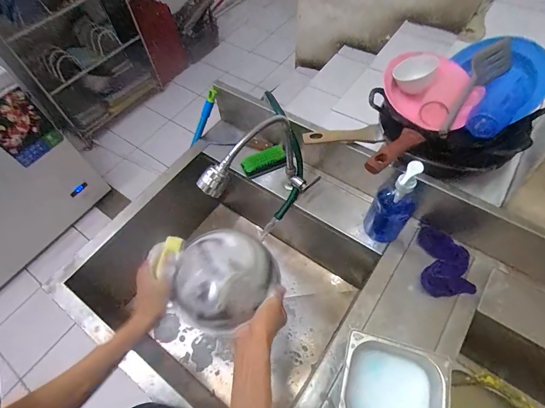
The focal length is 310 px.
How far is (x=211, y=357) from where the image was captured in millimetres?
955

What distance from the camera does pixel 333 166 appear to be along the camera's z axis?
2.849 feet

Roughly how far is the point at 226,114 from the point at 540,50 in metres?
0.79

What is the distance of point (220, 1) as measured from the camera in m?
2.45

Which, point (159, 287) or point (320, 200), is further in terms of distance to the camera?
point (320, 200)

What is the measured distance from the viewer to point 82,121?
85.69 inches

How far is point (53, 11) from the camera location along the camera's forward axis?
171.1cm

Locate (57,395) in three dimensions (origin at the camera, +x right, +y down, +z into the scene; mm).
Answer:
(-302, 269, 438)

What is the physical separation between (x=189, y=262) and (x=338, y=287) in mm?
624

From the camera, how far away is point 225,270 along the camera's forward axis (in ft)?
1.62

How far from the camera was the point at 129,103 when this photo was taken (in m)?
2.41

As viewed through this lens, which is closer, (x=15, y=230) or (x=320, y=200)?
(x=320, y=200)

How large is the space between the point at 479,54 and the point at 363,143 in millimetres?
291

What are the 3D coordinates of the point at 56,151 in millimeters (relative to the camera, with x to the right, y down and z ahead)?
(-1102, -268, 1596)

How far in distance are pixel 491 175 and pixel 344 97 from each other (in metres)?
0.73

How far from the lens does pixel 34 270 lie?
5.703ft

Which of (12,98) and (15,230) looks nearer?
(12,98)

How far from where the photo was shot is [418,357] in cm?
56.6

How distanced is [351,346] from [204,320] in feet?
0.88

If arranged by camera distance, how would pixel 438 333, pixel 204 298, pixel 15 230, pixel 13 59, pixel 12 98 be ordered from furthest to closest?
pixel 13 59, pixel 15 230, pixel 12 98, pixel 438 333, pixel 204 298

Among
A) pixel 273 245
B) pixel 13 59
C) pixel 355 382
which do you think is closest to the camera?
pixel 355 382

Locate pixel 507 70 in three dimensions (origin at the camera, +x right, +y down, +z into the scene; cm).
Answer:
(49.6, -28.3, 66.0)

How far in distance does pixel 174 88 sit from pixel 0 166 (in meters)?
1.40
